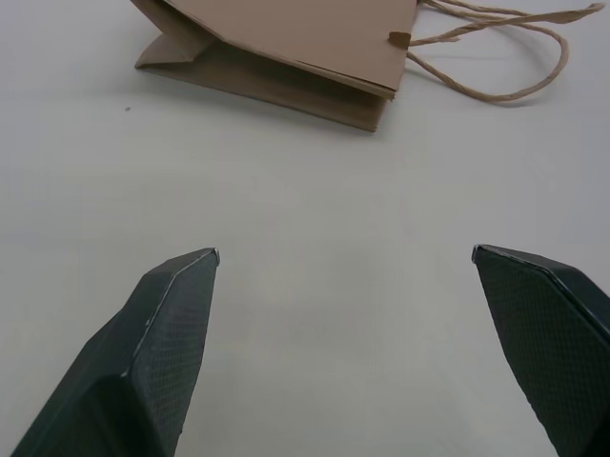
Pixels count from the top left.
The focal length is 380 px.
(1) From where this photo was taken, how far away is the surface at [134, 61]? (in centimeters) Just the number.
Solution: 22.3
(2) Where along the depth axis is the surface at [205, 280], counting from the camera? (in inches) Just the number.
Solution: 3.5
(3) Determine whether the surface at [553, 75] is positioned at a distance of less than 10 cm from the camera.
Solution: no
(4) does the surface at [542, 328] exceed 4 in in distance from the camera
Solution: no
